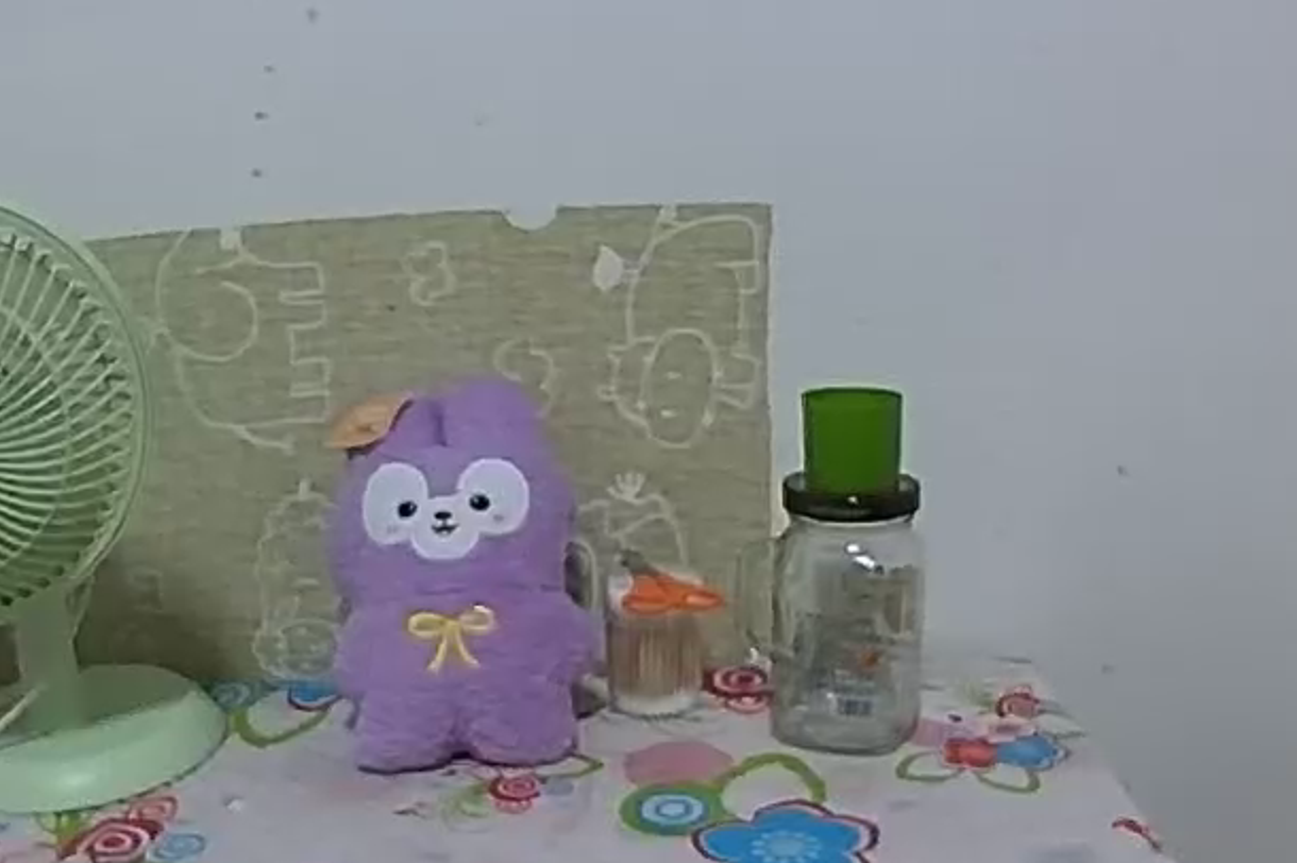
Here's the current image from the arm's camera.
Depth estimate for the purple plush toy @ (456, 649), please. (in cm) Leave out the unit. 68.4
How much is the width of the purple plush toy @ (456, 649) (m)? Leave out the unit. 0.126
